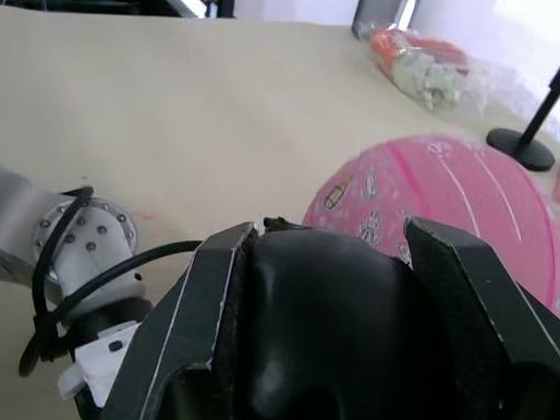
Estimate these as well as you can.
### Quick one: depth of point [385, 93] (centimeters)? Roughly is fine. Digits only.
72

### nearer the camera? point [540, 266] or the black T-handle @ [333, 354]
black T-handle @ [333, 354]

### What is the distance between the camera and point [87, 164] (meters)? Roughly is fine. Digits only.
0.44

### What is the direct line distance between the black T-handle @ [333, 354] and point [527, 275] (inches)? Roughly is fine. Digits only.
8

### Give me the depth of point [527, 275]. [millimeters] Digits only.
222

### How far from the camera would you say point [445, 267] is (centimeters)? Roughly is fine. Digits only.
7

